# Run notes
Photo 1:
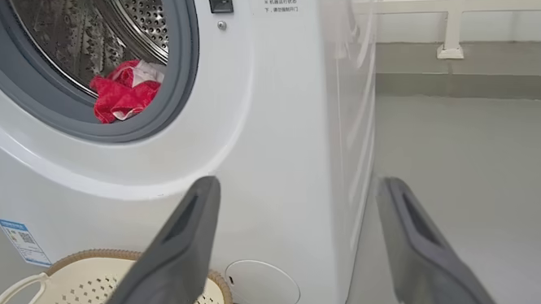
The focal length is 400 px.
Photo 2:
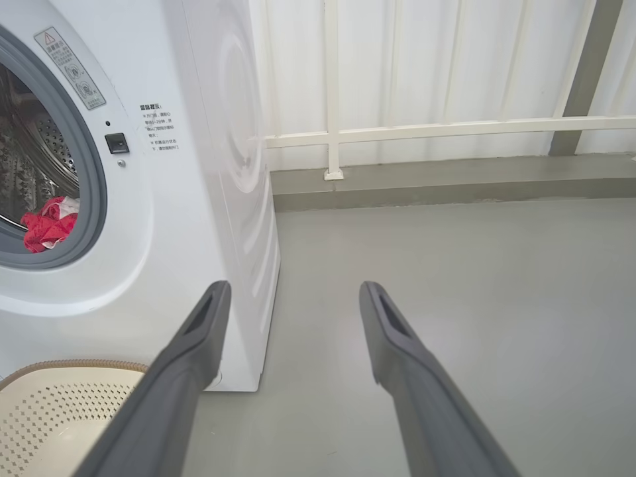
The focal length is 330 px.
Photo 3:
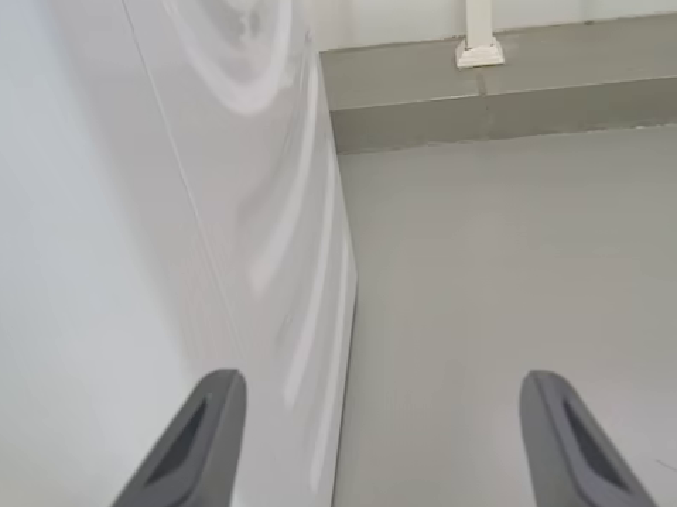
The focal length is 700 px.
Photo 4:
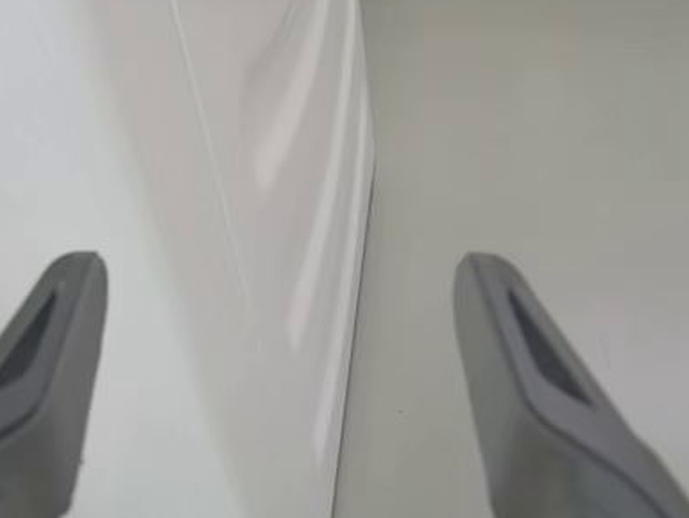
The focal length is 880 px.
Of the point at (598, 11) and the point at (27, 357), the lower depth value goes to the point at (27, 357).
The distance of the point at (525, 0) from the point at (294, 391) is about 0.663 m.
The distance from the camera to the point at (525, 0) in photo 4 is 0.933 m.
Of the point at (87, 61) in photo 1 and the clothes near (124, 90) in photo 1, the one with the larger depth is the point at (87, 61) in photo 1.
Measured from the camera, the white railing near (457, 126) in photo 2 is 1.223 m away.
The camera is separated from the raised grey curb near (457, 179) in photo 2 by 1.207 m.
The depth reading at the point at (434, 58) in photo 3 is 1.153 m.
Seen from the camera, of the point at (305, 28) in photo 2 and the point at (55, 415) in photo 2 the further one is the point at (305, 28) in photo 2.
